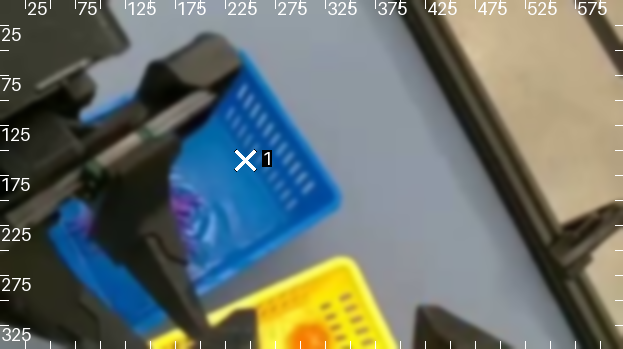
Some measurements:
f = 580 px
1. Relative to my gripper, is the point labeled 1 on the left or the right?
left
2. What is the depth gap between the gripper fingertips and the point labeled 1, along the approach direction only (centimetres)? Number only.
27
